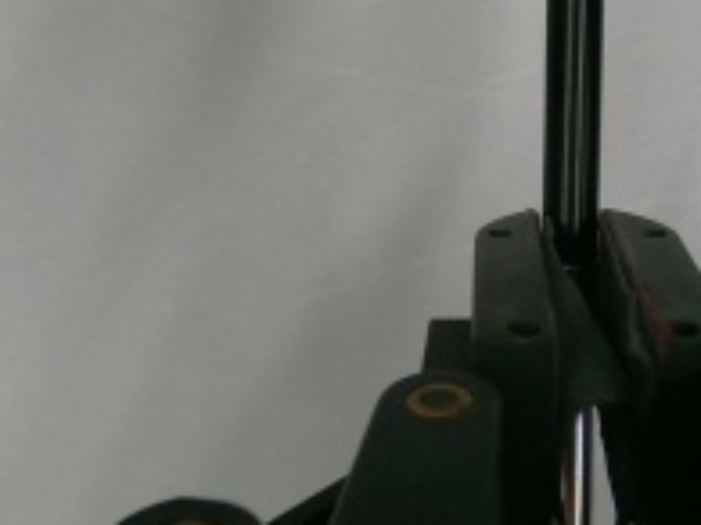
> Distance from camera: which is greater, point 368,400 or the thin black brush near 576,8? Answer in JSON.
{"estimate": "point 368,400"}
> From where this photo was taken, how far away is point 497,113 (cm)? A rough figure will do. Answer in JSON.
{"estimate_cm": 15}
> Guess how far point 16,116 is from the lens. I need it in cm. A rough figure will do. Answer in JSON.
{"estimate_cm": 16}
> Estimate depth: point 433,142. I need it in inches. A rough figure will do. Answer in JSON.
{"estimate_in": 6}
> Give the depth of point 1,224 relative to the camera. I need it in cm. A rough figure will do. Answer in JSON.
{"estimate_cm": 17}
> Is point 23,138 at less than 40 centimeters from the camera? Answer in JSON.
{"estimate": true}
